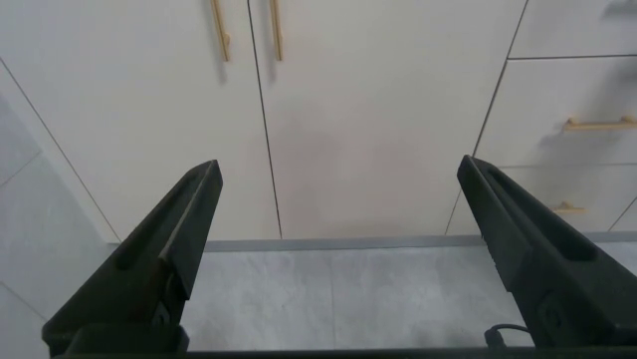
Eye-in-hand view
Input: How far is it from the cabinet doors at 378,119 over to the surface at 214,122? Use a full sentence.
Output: A string stretched from the cabinet doors at 378,119 to the surface at 214,122 would measure 287 mm.
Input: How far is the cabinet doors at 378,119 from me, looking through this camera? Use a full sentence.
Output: The camera sees the cabinet doors at 378,119 at a depth of 569 mm.
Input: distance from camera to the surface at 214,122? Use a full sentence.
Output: In this image, the depth of the surface at 214,122 is roughly 564 mm.
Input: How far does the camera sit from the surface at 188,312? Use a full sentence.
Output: Relative to the camera, the surface at 188,312 sits at a depth of 742 mm.
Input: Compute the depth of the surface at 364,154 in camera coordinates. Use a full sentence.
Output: The estimated depth of the surface at 364,154 from the camera is 616 mm.
